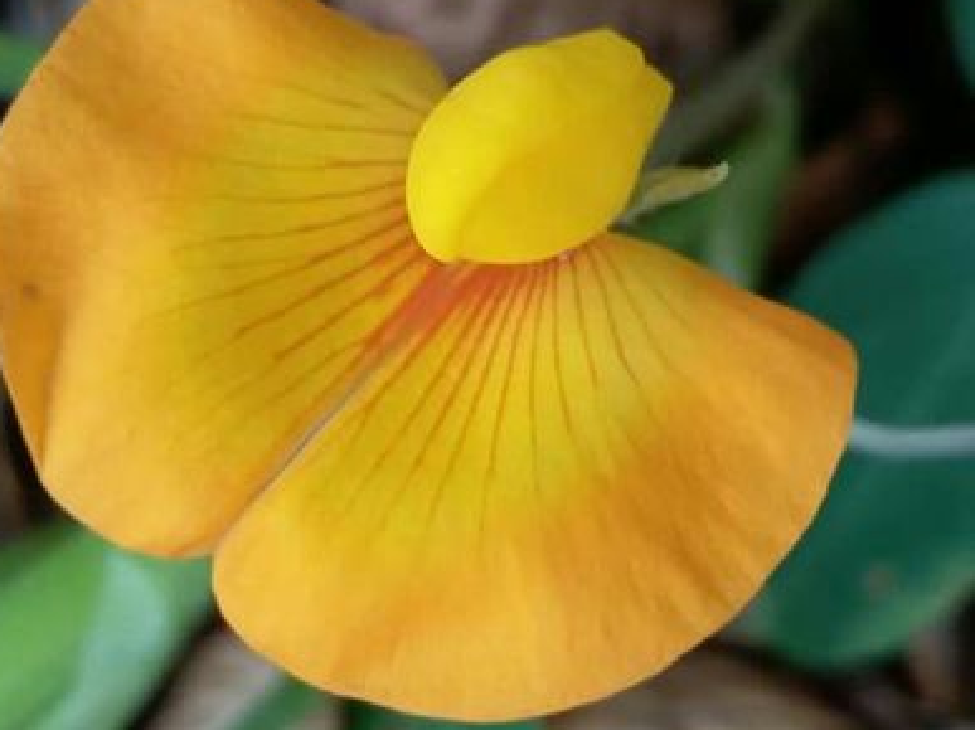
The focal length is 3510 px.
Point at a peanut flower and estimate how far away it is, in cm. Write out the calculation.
Location: (391, 343)
Edge pixels: (13, 109), (762, 577)
Size in pixels = √((762 - 13)² + (577 - 109)²) = 883 px
Real size ≈ 1.6 cm
Distance from the camera = focal length × real size / size in pixels = 3510 × 1.6 / 883 = 6.4 cm
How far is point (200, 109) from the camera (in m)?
0.07
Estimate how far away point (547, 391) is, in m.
0.07
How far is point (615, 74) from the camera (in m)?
0.06
